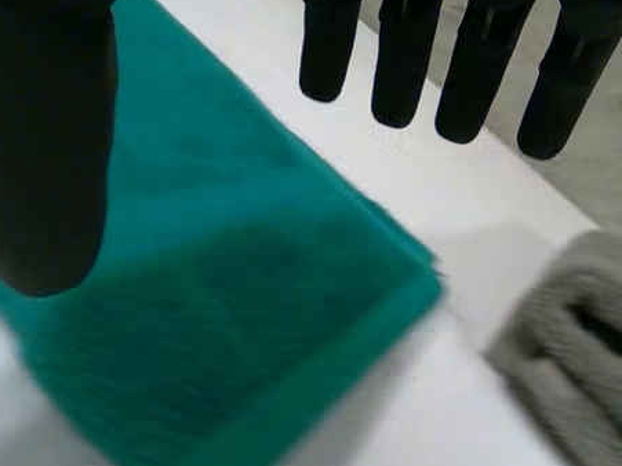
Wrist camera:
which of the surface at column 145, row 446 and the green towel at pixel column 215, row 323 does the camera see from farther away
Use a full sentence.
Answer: Of the two, the surface at column 145, row 446 and the green towel at pixel column 215, row 323, the farther is the green towel at pixel column 215, row 323.
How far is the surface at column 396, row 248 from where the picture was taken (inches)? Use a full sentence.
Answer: Looking through the camera, the surface at column 396, row 248 is about 11.0 inches away.
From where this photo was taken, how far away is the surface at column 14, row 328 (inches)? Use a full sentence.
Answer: In camera coordinates, the surface at column 14, row 328 has a depth of 5.8 inches.
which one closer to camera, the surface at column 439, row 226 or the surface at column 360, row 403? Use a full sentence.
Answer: Of the surface at column 360, row 403 and the surface at column 439, row 226, the one nearer the lens is the surface at column 360, row 403.
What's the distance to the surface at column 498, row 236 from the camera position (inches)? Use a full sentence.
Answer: The surface at column 498, row 236 sits 15.3 inches from the camera.
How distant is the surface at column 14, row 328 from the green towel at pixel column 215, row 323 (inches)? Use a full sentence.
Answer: The distance from the green towel at pixel column 215, row 323 to the surface at column 14, row 328 is 2.4 inches.
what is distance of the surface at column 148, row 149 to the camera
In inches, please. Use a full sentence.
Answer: The depth at the surface at column 148, row 149 is 9.1 inches.
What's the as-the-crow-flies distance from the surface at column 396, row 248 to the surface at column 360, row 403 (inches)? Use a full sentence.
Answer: The distance of the surface at column 396, row 248 from the surface at column 360, row 403 is about 4.0 inches.
